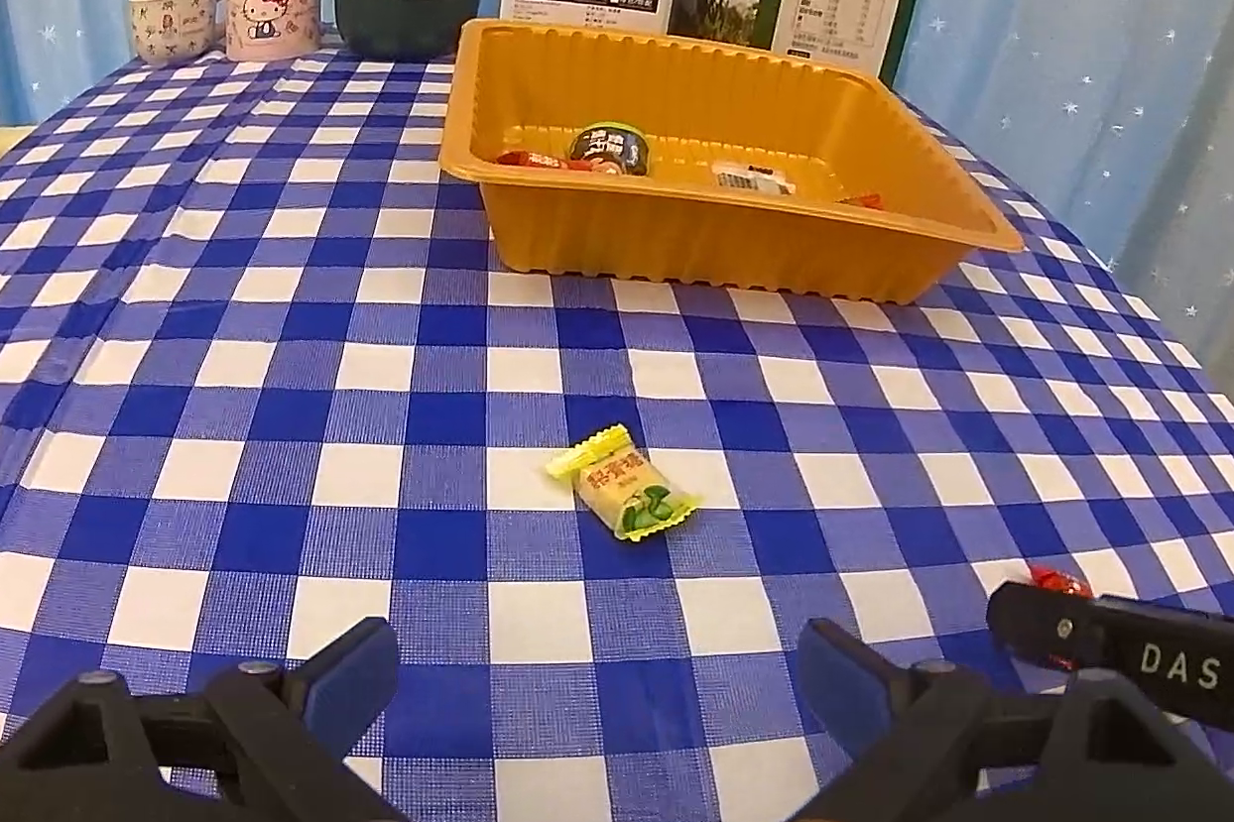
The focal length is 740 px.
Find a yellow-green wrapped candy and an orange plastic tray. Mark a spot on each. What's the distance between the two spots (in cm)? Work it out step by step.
Yellow-green wrapped candy: pixel (629, 483), depth ≈ 23.1 cm
Orange plastic tray: pixel (747, 241), depth ≈ 31.4 cm
Gap across the image ≈ 11.7 cm
Depth gap = 31.4 - 23.1 = 8.3 cm
Total distance = √(gap across the image² + depth gap²) = √(11.7² + 8.3²) = 14.3 cm
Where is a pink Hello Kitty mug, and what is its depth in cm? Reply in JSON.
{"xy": [273, 0], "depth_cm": 49.5}
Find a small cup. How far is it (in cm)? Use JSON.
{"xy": [171, 25], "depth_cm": 49.0}
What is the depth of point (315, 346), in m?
0.273
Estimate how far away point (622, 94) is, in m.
0.427
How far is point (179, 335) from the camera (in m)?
0.266
